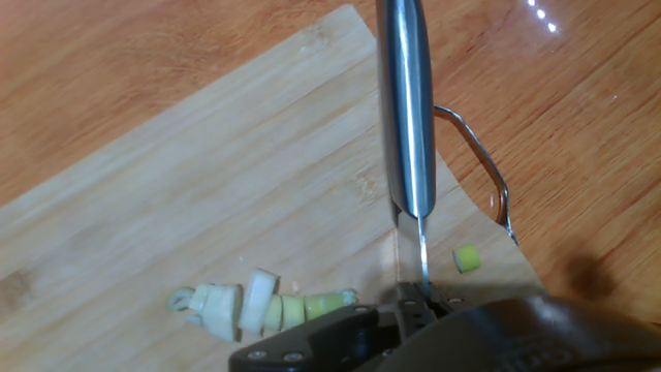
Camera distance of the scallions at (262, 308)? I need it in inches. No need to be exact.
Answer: It's 10 inches away.
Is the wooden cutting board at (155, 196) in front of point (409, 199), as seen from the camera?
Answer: No
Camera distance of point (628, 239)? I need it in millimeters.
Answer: I'd say 290 millimeters.
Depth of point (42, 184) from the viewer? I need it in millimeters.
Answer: Approximately 270 millimeters.
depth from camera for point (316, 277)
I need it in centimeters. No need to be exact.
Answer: About 27 centimeters.
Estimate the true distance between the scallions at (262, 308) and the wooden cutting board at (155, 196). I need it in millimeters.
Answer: Looks like 90 millimeters.
